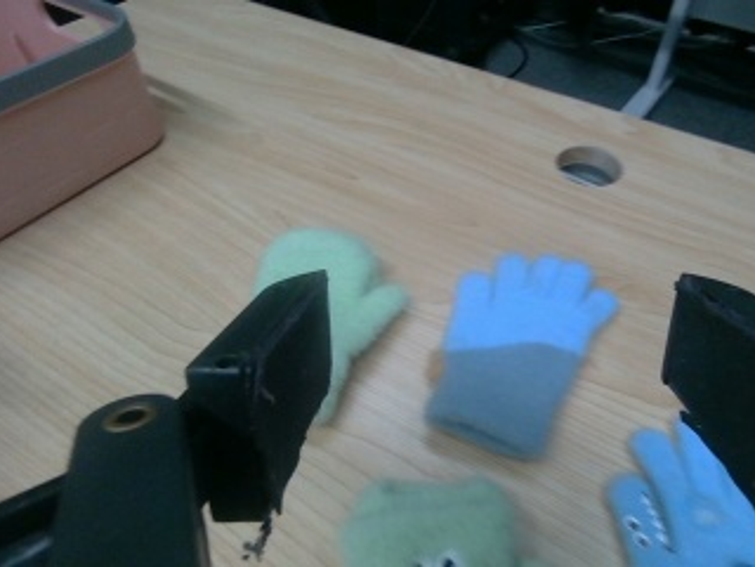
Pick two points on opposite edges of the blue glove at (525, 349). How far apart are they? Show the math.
Physical size ≈ 7.3 cm
Opposite edges: (452, 313), (574, 374)
Size in the image = √((574 - 452)² + (374 - 313)²) = 136 px
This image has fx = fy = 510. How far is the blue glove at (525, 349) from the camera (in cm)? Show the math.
Distance = focal length × physical size / size in the image = 510 × 7.3 / 136 = 27.4 cm
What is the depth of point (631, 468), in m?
0.235
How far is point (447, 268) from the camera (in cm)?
31.5
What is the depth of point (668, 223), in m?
0.346
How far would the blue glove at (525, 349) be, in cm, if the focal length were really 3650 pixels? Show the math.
Distance = focal length × physical size / size in the image = 3650 × 7.3 / 136 = 195.9 cm
